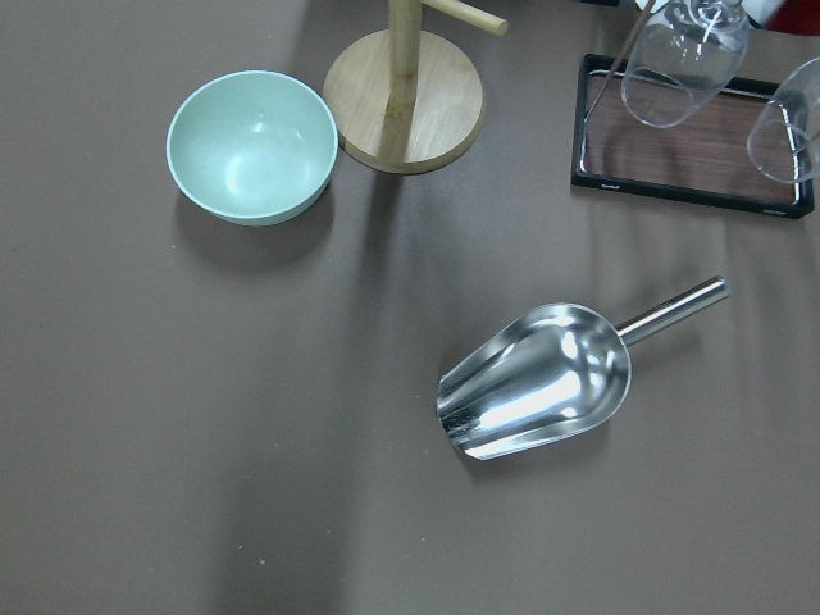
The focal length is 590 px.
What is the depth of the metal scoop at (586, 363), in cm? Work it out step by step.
True span ≈ 9.1 cm
Edge pixels: (569, 304), (604, 422)
Span in the image = √((604 - 569)² + (422 - 304)²) = 123 px
Depth = focal length × true span / span in the image = 590 × 9.1 / 123 = 43.7 cm
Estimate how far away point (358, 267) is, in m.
0.500
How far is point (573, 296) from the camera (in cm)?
49.8
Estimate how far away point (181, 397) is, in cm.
46.2
